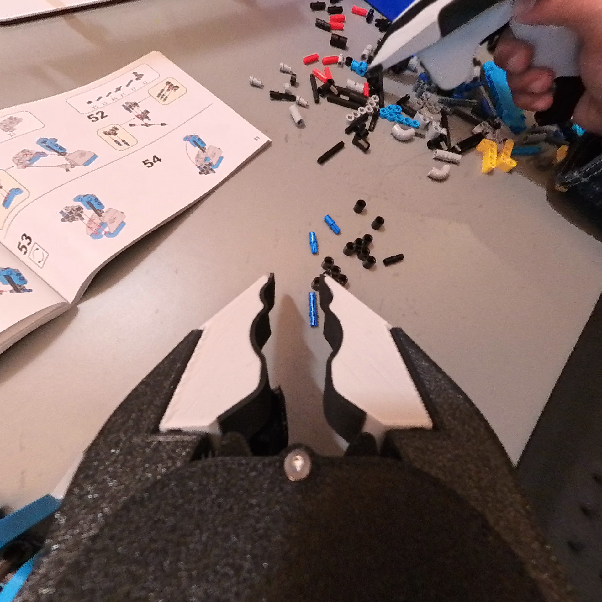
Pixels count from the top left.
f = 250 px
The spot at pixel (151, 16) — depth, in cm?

22 centimetres

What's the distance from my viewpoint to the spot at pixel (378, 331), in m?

0.09 metres

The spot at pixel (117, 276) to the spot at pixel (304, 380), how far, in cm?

14 centimetres

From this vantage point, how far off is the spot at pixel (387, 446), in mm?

64 millimetres

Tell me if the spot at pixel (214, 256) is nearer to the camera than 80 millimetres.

nope

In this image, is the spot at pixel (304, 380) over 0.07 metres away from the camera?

yep

